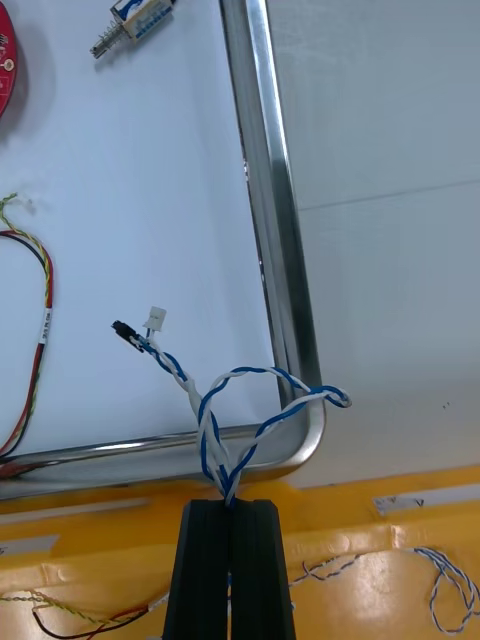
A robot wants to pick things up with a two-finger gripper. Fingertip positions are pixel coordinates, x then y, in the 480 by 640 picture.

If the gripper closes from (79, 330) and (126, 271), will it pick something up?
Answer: No

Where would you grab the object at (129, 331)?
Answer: [[144, 368], [176, 323]]

